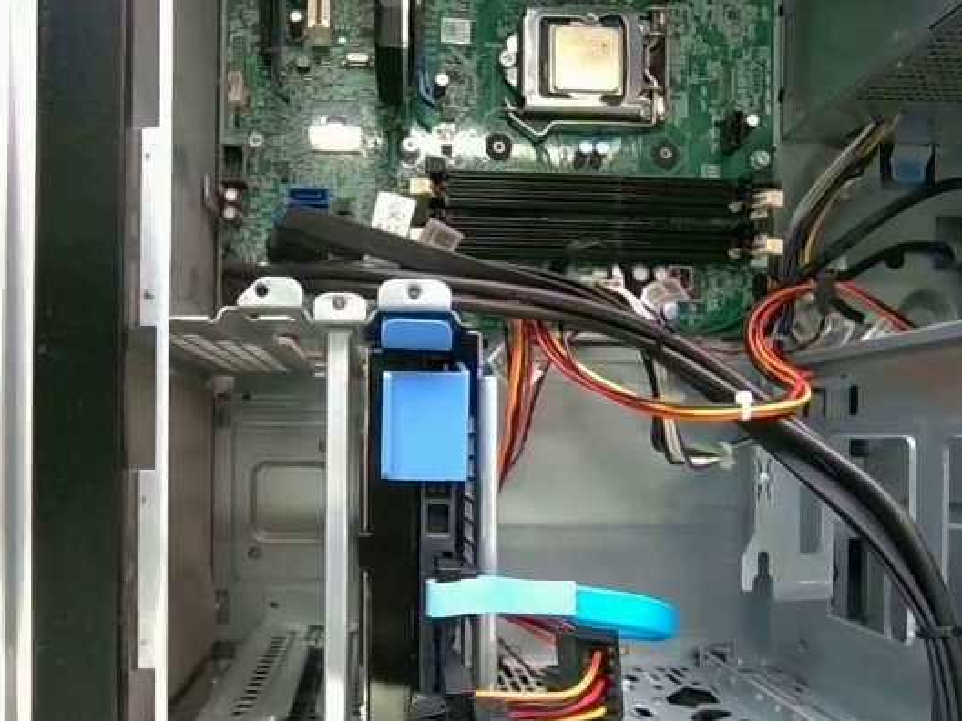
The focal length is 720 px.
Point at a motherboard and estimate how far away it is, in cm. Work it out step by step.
Pixel: (520, 124)
Opposite edges: (221, 165), (771, 165)
Span in the image = 771 - 221 = 550 px
Real span ≈ 24.2 cm
Distance from the camera = focal length · real span / span in the image = 720 · 24.2 / 550 = 31.7 cm
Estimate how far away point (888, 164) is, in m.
0.331
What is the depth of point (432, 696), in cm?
17.2
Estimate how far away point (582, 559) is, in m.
0.334
